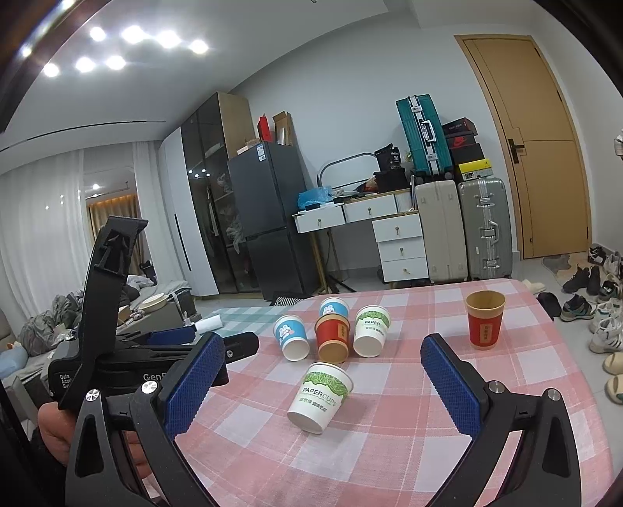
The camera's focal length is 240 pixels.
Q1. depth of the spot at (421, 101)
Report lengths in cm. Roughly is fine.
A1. Somewhere near 142 cm.

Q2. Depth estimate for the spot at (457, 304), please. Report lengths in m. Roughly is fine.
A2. Roughly 0.51 m.

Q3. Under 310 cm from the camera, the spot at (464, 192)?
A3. Yes.

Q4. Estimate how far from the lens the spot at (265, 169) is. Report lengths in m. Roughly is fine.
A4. Around 2.16 m.

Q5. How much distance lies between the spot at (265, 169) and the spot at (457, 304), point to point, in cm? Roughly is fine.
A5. About 215 cm.

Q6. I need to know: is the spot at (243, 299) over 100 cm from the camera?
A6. Yes.

